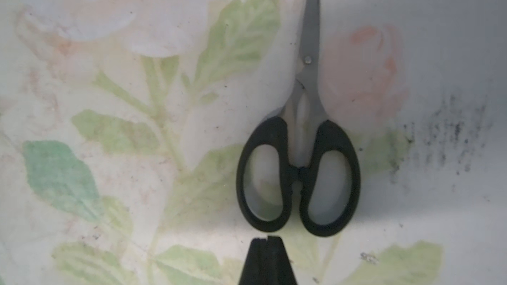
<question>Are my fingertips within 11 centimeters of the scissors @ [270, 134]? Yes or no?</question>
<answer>yes</answer>
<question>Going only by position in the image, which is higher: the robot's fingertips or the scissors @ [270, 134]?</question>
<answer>the scissors @ [270, 134]</answer>
